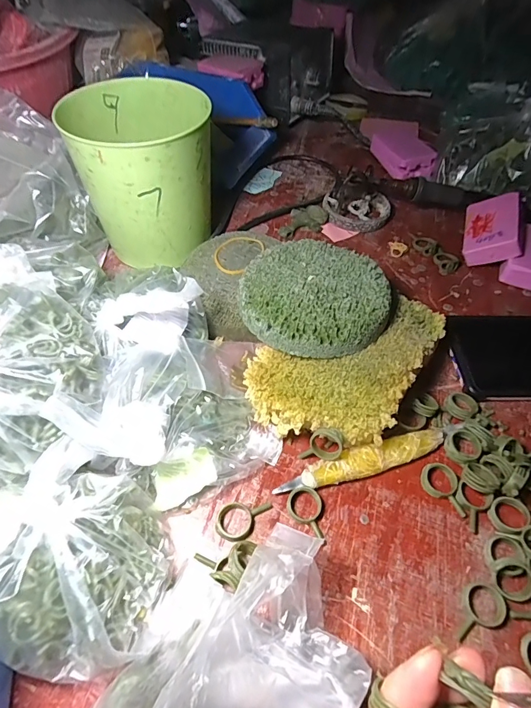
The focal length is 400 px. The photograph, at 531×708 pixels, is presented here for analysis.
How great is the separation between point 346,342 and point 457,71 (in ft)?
1.794

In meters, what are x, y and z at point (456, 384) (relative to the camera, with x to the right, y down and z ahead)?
(0.143, 0.023, 0.302)

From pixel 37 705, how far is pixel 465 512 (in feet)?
0.805

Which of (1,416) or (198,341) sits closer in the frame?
(1,416)

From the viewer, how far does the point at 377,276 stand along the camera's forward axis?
0.286 meters

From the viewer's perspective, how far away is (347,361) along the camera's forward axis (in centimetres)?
26.5

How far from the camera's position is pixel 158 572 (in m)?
0.209

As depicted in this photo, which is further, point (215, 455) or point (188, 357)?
point (188, 357)

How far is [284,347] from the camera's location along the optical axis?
0.865ft

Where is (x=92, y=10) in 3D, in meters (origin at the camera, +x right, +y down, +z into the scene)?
(-0.195, -0.388, 0.456)

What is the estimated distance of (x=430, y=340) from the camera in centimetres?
28.2

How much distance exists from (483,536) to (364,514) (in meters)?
0.069

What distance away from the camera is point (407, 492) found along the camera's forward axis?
0.254m

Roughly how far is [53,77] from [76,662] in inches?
22.30

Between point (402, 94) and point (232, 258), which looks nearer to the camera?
point (232, 258)

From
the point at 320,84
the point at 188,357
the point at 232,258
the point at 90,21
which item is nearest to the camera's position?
the point at 188,357

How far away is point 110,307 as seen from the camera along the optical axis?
10.69 inches

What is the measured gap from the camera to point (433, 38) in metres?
0.587

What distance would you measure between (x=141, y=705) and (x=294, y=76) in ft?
1.947

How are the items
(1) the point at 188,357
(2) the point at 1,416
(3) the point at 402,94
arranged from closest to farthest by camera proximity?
1. (2) the point at 1,416
2. (1) the point at 188,357
3. (3) the point at 402,94

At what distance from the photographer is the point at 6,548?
0.605ft

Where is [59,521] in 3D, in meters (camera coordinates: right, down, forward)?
(-0.101, 0.082, 0.197)

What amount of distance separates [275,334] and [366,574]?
5.87 inches
